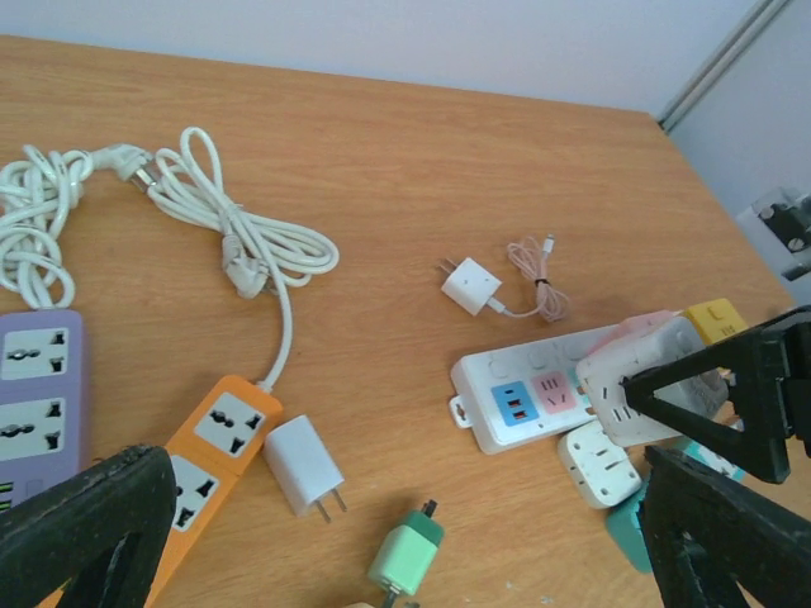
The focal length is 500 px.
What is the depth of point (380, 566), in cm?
30.2
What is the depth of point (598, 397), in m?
0.297
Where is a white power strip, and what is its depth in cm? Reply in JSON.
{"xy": [522, 395], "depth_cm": 40.8}
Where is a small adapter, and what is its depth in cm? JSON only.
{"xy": [302, 465], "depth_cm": 30.6}
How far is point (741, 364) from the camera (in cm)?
21.8
